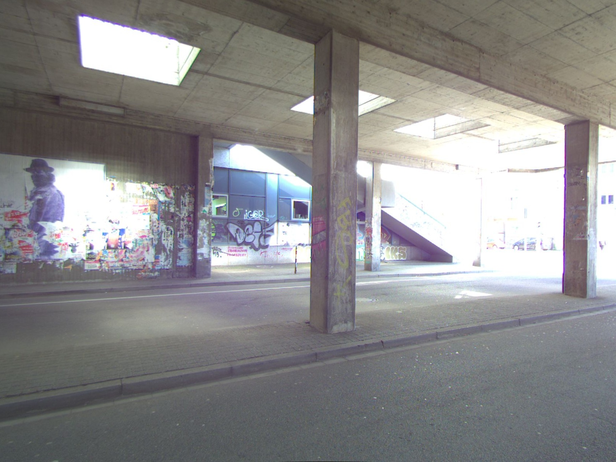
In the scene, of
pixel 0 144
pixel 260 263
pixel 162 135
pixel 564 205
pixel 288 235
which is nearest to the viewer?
pixel 564 205

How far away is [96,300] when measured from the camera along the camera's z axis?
326 inches

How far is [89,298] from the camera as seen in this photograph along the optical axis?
854cm

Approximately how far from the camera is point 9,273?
1036 cm

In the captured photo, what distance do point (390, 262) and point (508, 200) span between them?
4191 cm

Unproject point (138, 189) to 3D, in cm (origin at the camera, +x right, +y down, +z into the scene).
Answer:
(-513, -122, 1182)

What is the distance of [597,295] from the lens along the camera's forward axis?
27.6 ft

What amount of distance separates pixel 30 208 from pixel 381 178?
41.2 ft

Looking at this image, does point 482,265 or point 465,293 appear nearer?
point 465,293

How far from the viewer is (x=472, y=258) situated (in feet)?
63.8

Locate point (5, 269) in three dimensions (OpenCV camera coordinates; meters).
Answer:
(-7.86, 0.96, 10.32)

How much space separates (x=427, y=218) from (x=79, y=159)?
15568 millimetres

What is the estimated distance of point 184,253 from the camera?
12457 millimetres

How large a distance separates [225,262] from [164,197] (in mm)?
5131

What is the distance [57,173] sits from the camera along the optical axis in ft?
35.6

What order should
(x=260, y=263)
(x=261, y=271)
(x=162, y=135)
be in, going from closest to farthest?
(x=162, y=135), (x=261, y=271), (x=260, y=263)

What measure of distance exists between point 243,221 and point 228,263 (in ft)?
6.30

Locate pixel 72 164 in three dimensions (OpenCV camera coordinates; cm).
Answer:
(-659, -179, 1100)

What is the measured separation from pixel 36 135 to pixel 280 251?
10032 millimetres

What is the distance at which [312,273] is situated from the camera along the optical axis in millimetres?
5478

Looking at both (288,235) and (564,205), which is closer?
(564,205)

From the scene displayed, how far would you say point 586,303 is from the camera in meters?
7.59

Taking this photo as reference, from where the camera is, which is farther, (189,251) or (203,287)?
(189,251)
